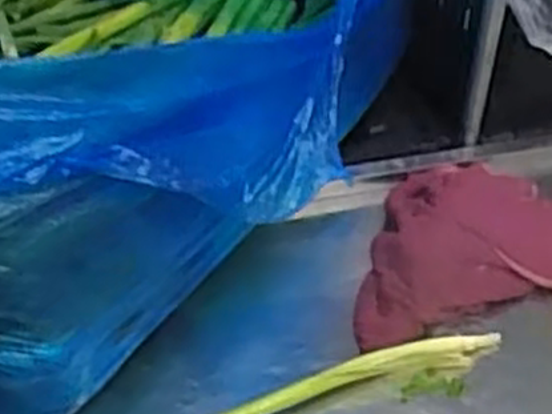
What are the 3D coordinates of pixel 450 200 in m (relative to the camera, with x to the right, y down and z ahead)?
(0.152, -0.006, 0.866)

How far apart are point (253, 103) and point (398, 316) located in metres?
0.20

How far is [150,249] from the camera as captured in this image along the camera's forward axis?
65.2 centimetres

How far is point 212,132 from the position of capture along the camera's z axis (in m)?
0.69

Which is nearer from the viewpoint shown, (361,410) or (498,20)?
(361,410)

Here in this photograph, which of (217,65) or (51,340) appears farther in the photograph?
(217,65)

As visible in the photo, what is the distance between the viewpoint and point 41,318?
593 millimetres

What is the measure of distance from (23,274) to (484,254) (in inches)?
16.15

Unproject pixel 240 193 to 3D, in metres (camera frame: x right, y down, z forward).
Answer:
(-0.024, -0.009, 0.677)

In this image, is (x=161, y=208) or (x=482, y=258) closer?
(x=161, y=208)

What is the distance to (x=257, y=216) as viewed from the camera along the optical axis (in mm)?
687

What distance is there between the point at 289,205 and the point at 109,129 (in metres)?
0.14

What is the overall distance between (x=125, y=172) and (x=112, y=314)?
9.1 centimetres

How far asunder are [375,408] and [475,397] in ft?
0.25

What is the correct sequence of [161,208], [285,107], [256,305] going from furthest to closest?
[256,305] > [285,107] > [161,208]

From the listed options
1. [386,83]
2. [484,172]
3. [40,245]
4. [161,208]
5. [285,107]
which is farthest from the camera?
[386,83]

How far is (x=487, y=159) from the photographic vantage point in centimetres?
95.6

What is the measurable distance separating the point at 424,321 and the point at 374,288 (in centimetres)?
5.1

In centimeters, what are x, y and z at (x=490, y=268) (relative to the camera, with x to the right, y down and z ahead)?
(18.0, 5.1, 82.9)

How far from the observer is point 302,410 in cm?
73.7

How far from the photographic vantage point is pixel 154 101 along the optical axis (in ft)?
2.17

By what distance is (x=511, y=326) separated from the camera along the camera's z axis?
808 mm

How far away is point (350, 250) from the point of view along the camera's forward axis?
865mm
